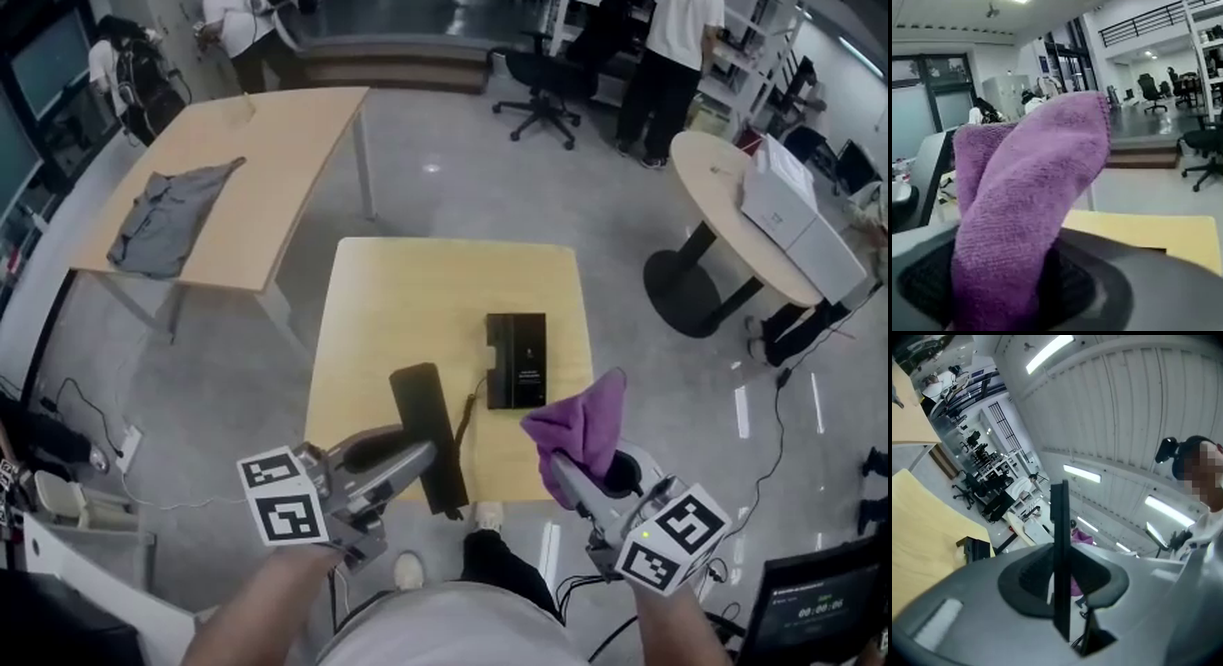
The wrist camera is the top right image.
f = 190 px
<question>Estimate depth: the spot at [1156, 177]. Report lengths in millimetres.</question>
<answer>2478 millimetres</answer>
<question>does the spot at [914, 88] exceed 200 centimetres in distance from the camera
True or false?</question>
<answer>true</answer>
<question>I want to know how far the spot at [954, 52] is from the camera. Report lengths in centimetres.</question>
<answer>282.3 centimetres</answer>
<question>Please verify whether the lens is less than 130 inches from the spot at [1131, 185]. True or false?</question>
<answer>true</answer>
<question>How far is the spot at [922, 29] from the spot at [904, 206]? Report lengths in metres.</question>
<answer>3.342 metres</answer>
